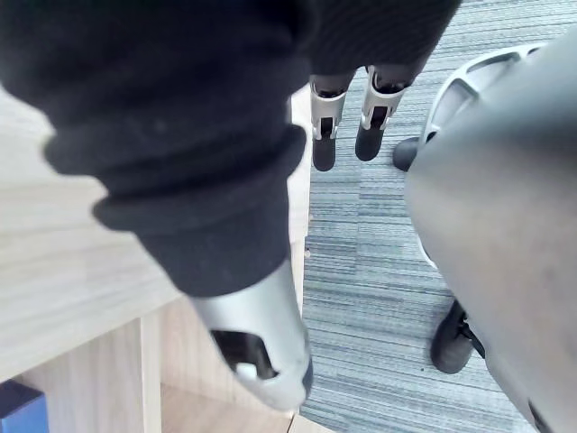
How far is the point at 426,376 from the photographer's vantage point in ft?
1.874

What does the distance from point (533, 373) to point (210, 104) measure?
0.193 meters

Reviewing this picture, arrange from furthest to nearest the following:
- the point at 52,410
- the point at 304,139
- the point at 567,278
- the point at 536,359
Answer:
the point at 52,410, the point at 536,359, the point at 567,278, the point at 304,139

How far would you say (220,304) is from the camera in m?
0.061

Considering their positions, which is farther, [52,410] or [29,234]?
[52,410]

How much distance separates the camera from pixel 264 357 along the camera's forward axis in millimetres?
69

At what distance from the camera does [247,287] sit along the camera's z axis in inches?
2.39

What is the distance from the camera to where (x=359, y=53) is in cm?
7.6

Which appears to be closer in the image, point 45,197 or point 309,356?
point 309,356

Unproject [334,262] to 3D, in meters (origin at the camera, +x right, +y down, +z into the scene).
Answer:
(0.123, 0.079, 0.614)

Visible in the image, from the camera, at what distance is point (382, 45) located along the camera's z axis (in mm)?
74

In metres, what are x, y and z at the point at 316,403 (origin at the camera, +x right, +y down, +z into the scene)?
(0.089, 0.422, 0.656)

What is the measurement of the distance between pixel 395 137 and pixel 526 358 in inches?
19.34

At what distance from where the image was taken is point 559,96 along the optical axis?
115mm

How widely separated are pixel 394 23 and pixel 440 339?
61.4cm

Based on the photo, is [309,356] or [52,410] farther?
[52,410]

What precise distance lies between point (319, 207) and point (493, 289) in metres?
0.478

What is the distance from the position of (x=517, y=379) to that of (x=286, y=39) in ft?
0.682

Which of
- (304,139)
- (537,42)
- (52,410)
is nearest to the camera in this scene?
(304,139)

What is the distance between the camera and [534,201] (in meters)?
0.116

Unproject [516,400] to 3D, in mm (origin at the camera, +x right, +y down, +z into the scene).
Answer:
(155, 113, 176)

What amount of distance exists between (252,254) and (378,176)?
561 mm

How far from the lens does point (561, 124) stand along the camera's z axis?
0.361 ft
